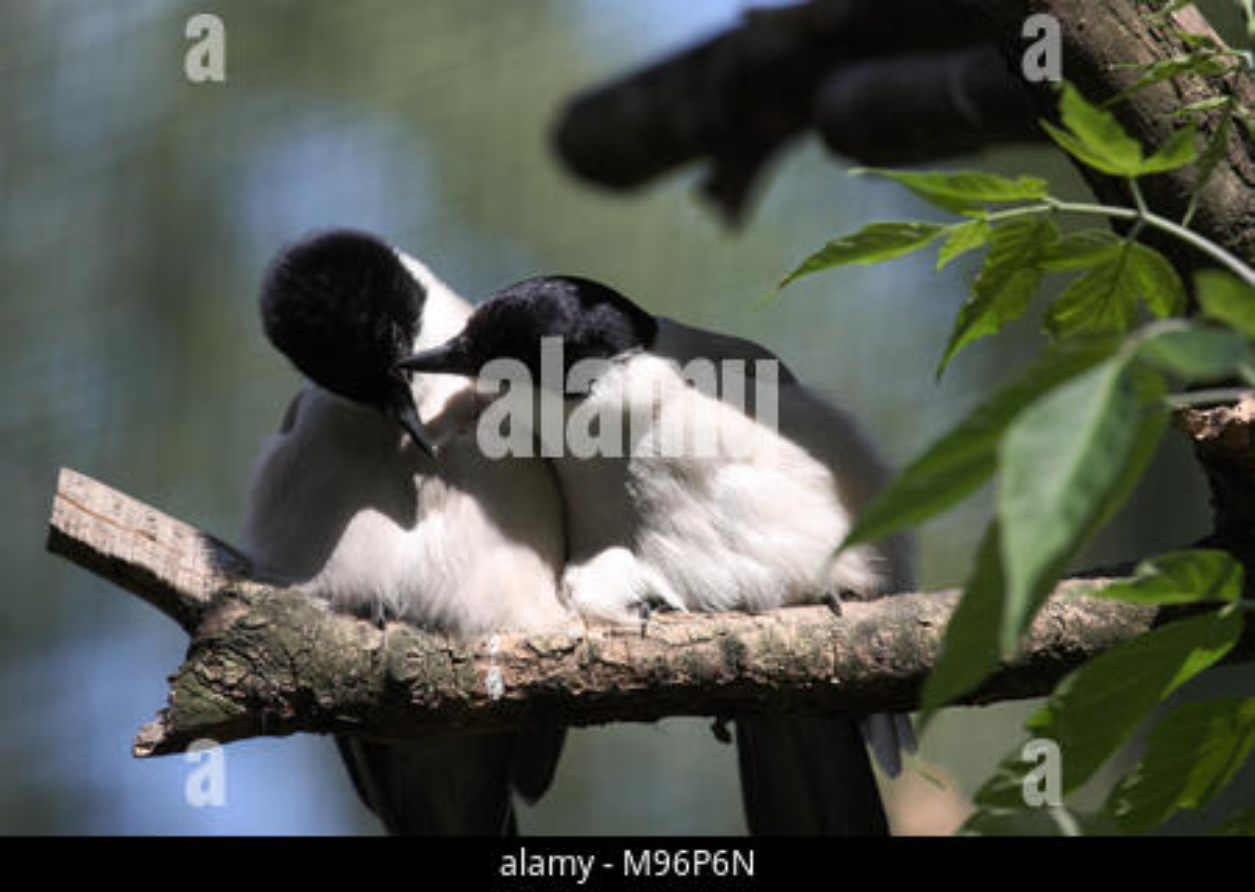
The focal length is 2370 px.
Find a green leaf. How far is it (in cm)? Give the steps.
Position in the image: (1069, 475)
Endpoints: (1002, 648), (1128, 363)
Size in pixels = √((1128 − 1002)² + (648 − 363)²) = 312 px
Actual size ≈ 7.0 cm
Distance from the camera = focal length × actual size / size in pixels = 2370 × 7.0 / 312 = 53.2 cm
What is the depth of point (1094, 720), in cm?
61.5
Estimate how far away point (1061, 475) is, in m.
0.531
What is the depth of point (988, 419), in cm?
55.3
